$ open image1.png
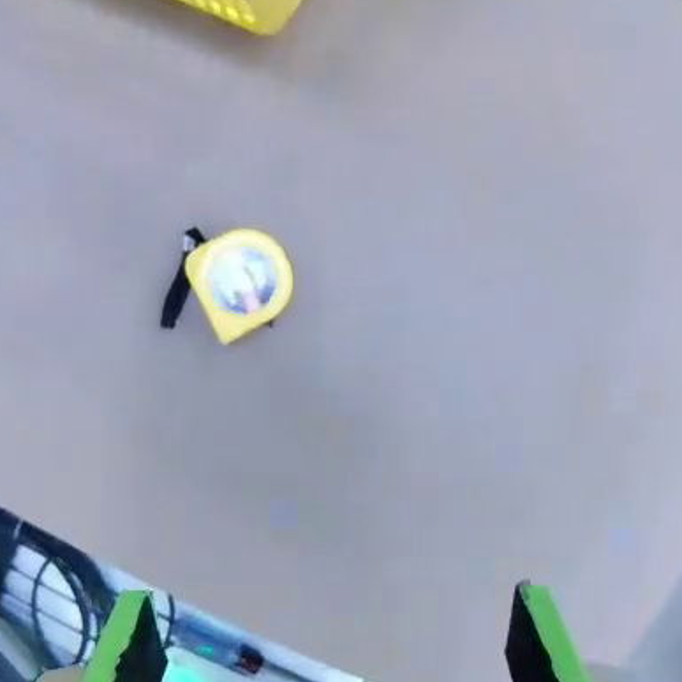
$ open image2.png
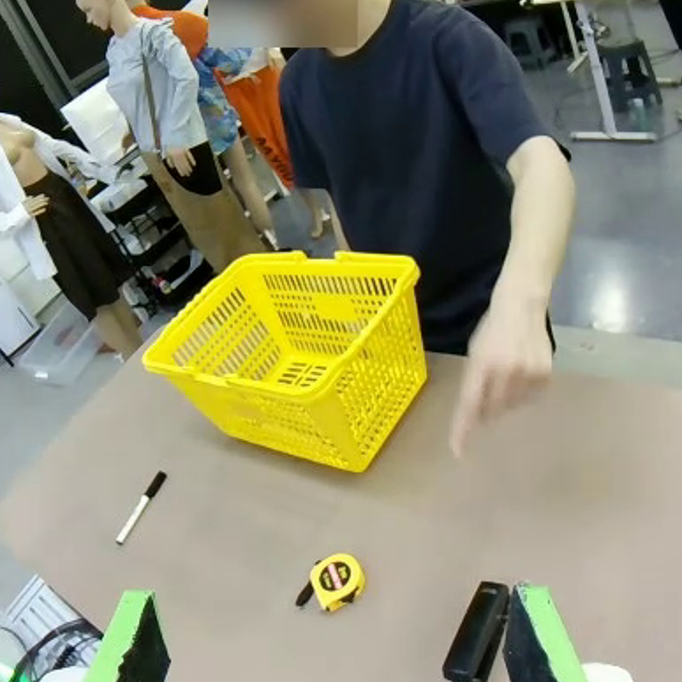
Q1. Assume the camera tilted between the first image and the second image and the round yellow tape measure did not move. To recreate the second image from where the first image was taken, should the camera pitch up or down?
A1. Up.

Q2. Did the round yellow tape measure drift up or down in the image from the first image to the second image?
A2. Down.

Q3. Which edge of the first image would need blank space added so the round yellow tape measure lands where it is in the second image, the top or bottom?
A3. Top.

